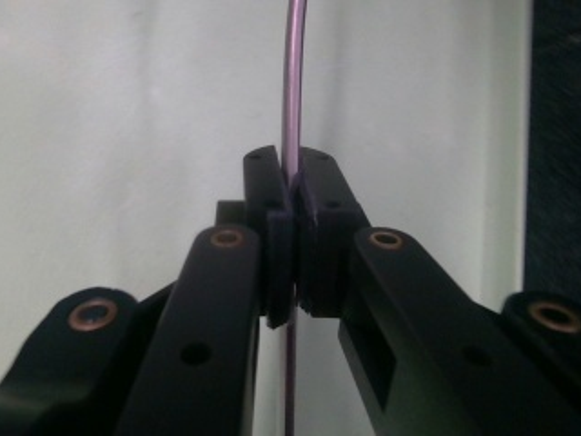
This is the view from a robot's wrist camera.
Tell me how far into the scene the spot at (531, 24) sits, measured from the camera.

Roughly 18.8 cm

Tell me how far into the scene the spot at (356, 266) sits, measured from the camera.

Roughly 7.7 cm

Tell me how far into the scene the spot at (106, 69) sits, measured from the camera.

Roughly 16.6 cm

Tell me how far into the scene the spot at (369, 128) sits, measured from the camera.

Roughly 18.1 cm

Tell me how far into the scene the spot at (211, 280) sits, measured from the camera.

Roughly 6.5 cm

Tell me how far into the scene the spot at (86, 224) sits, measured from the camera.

Roughly 15.7 cm

